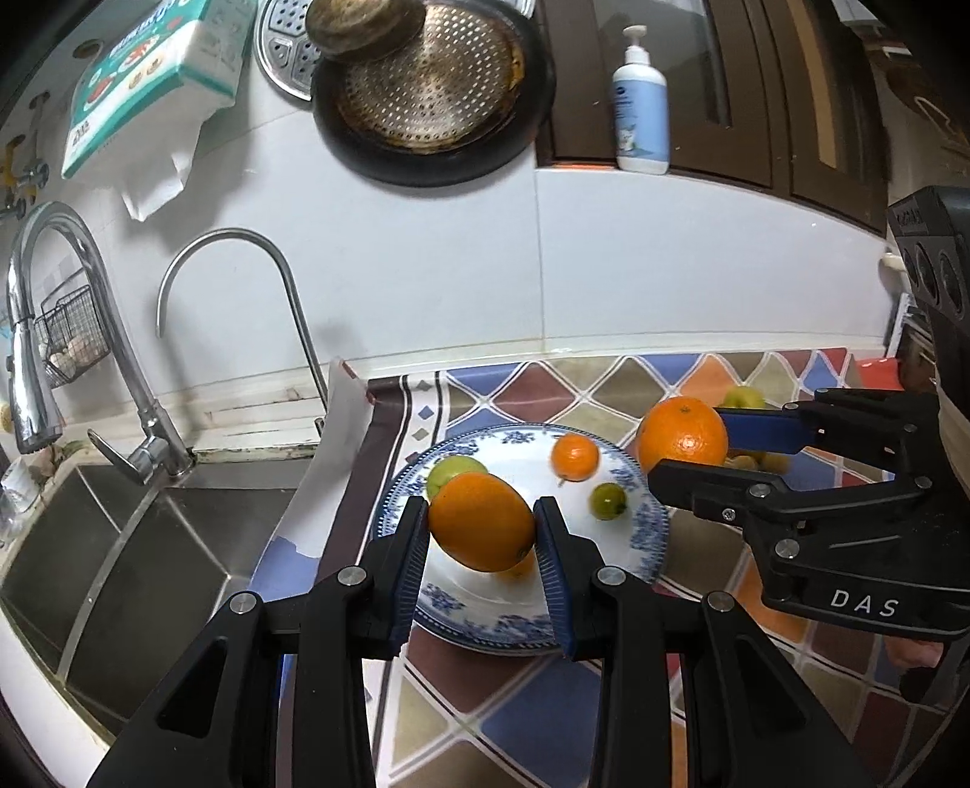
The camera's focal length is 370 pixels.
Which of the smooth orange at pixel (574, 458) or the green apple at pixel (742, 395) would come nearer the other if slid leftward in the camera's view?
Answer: the green apple
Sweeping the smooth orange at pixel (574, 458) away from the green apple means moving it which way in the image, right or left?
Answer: left
